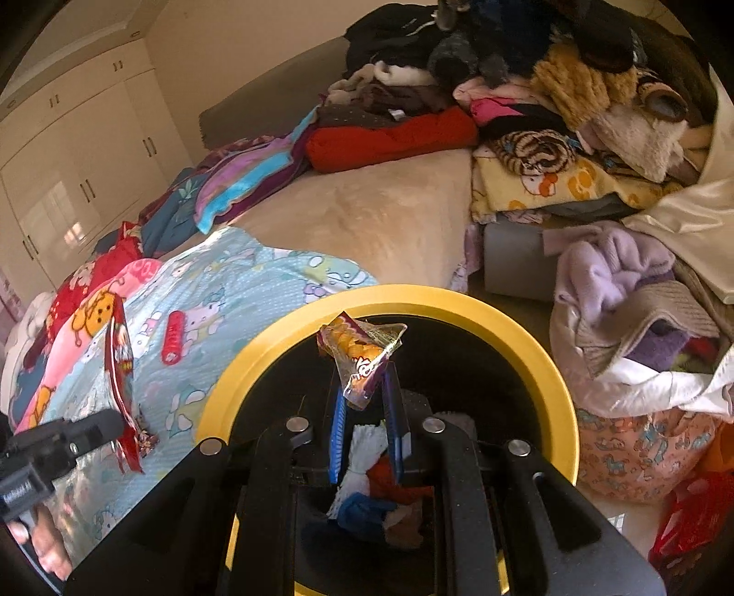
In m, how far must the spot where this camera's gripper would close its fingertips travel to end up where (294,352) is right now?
0.14

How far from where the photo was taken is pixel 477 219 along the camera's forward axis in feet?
2.32

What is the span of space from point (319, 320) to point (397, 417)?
179 millimetres

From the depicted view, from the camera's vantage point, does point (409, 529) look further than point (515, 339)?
Yes

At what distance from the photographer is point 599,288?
1.006 ft

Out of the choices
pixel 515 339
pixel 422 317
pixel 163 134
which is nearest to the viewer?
pixel 515 339

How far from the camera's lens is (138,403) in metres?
0.28

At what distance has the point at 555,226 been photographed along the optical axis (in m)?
0.60

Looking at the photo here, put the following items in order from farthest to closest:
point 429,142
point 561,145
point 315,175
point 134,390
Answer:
point 315,175, point 429,142, point 561,145, point 134,390

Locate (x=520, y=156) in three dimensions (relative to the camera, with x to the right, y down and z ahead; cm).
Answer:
(37.7, -35.1, 53.7)

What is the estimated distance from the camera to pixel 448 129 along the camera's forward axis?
0.64 metres

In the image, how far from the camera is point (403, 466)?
6.5 cm

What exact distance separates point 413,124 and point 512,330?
70.6 cm

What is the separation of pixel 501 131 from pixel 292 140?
669 mm

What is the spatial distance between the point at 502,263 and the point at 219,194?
0.83 meters

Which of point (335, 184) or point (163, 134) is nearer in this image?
point (335, 184)

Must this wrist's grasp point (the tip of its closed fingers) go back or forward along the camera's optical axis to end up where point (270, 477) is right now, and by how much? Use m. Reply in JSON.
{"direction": "back", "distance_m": 0.074}

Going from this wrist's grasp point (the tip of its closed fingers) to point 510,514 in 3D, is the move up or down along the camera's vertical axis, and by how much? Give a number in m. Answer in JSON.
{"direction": "down", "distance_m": 0.017}

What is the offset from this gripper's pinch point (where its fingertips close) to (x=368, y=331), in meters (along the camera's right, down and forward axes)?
(0.001, -0.023, 0.002)

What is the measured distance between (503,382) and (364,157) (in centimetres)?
70.2

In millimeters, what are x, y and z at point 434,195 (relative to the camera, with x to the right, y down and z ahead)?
(150, -227, 563)

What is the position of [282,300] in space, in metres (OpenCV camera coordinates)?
(-0.103, -0.001, 0.342)

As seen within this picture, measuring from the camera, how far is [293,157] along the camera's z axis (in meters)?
0.81

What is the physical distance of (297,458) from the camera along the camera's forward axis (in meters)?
0.07

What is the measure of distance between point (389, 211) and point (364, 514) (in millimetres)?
476

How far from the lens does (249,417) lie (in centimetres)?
21.6

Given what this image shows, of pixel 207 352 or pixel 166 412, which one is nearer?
pixel 166 412
